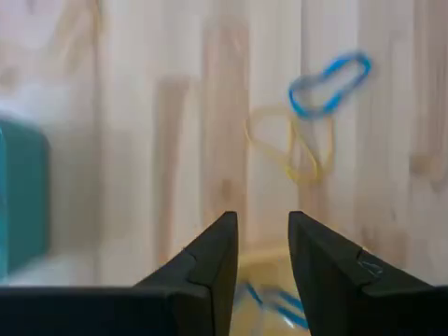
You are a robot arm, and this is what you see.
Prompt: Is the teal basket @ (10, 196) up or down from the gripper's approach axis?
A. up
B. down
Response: B. down

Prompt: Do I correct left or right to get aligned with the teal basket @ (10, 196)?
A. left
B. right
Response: A. left

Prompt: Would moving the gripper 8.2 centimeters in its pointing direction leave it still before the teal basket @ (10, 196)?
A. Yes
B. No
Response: A. Yes

